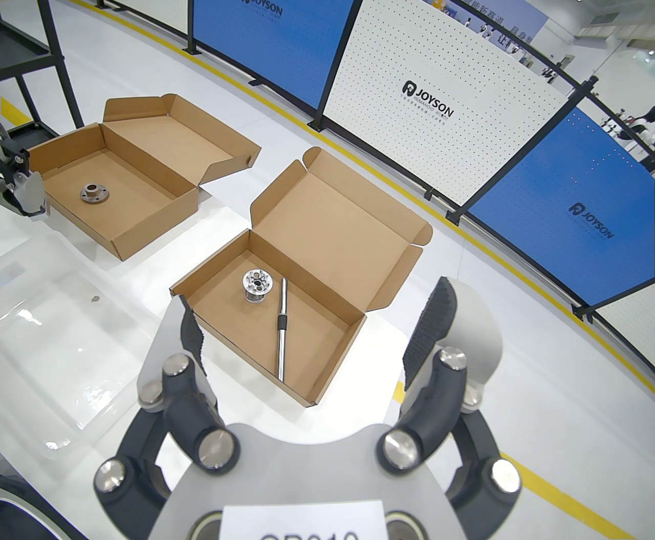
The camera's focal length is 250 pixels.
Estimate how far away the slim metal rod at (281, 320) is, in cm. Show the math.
True size ~ 19.8 cm
Endpoints: (279, 379), (284, 277)
Size in pixels = sqrt((284 - 279)**2 + (379 - 277)**2) = 102 px
Depth = focal length * true size / size in pixels = 250 * 19.8 / 102 = 48.5 cm
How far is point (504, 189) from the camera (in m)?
1.484
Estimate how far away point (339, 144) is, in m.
1.705
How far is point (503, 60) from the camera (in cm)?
112.8
